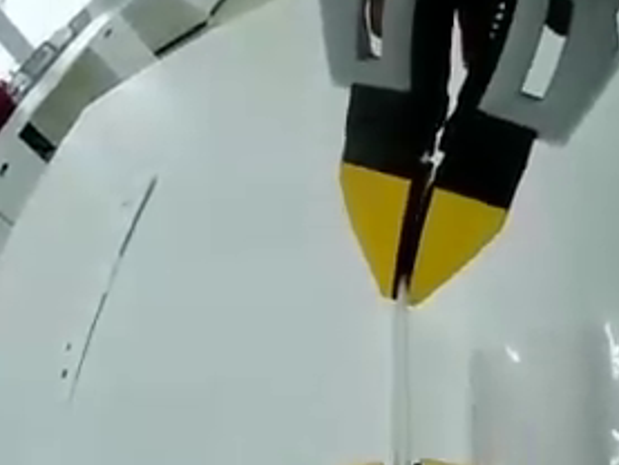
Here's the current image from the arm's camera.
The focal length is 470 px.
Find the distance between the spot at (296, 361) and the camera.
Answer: approximately 31.2cm
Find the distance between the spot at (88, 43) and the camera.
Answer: approximately 243.6cm
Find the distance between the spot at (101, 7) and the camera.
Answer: approximately 383.8cm
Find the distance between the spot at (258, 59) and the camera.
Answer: approximately 66.2cm
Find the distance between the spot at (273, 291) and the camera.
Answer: approximately 36.2cm
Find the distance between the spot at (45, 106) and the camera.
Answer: approximately 258.2cm
